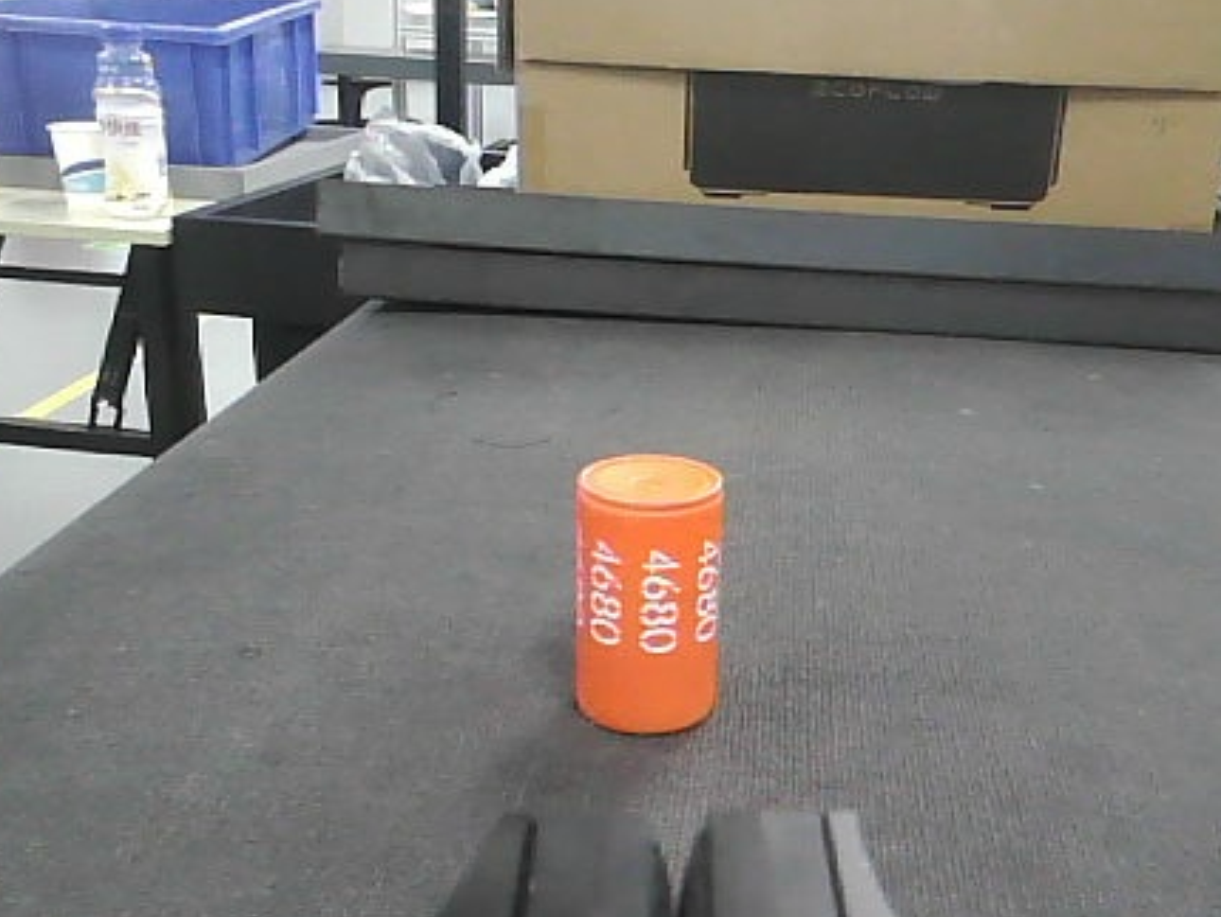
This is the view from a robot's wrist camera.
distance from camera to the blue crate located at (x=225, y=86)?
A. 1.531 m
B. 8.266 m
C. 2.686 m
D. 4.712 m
A.
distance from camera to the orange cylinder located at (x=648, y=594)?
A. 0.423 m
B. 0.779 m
A.
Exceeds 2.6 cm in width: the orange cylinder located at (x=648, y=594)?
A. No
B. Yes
B.
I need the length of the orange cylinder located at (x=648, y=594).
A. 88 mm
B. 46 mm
A.
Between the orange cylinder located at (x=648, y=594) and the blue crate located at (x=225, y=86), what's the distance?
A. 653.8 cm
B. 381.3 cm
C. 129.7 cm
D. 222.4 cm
C.
